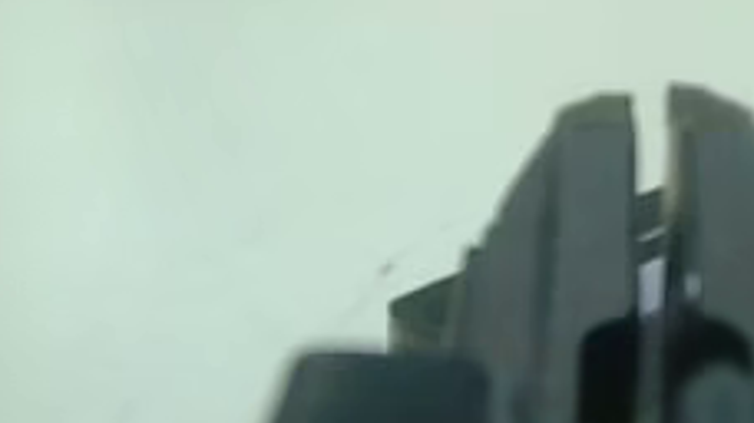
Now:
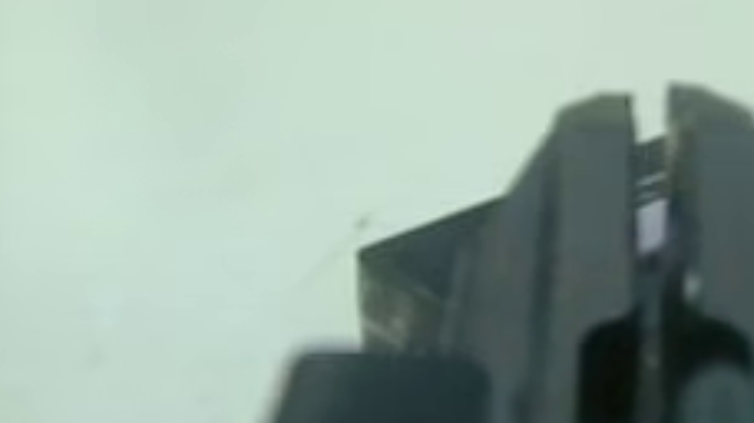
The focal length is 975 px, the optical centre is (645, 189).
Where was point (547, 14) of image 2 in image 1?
[561, 49]
